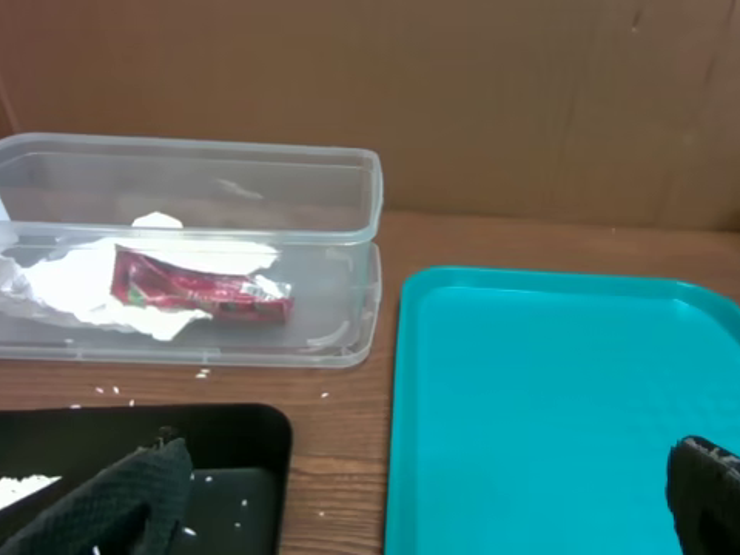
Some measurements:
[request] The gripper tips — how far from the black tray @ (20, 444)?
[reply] Distance is 272 millimeters.
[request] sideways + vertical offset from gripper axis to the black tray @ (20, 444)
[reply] You'd move 213 millimeters to the left and 117 millimeters down.
